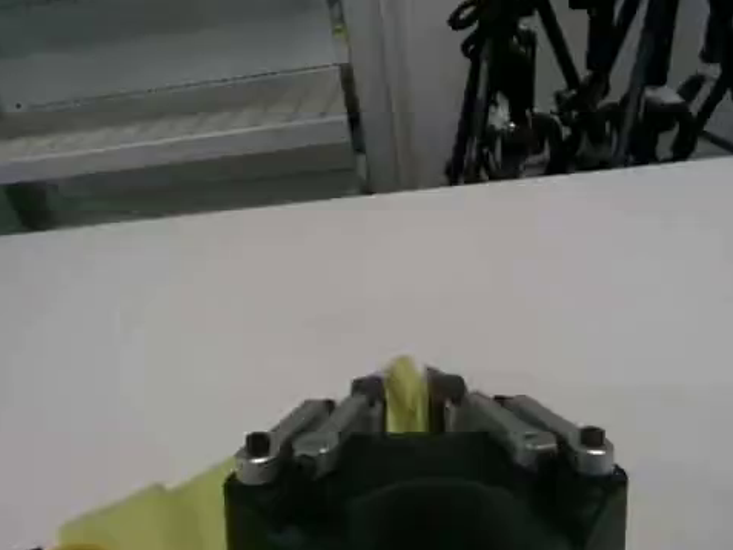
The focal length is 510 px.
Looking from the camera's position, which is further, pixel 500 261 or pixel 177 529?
pixel 500 261

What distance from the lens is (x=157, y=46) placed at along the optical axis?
1.145 m

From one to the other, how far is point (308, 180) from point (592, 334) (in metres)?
1.072

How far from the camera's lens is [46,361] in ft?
0.884

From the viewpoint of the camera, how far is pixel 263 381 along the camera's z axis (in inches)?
9.27

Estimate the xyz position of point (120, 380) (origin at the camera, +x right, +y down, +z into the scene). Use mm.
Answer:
(-118, 51, 250)

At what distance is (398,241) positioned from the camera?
317 mm

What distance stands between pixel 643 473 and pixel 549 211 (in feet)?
0.619

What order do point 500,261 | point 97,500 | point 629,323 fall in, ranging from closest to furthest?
point 97,500, point 629,323, point 500,261

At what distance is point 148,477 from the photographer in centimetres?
20.2

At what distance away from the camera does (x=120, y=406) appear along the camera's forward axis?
9.30 inches

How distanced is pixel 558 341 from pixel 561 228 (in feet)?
0.329

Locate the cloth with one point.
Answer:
(406, 386)

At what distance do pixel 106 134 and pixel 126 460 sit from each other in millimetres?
792

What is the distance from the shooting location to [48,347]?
0.279m

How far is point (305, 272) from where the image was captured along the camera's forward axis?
30.4 centimetres

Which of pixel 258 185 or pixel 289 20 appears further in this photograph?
pixel 258 185

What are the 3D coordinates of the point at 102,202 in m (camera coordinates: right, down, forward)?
(-0.667, -0.184, 1.324)
